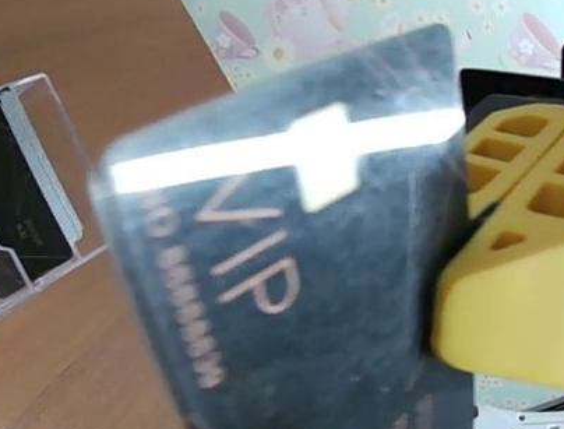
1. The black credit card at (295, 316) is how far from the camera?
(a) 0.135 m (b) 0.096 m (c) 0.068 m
c
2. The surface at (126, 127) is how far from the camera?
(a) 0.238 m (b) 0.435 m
b
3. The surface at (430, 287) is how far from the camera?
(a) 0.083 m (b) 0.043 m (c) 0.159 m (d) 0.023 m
a
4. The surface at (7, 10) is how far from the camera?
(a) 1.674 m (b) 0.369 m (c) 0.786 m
b
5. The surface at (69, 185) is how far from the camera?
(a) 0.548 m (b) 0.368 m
b
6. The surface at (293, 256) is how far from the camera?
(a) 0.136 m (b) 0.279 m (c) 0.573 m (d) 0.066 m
d
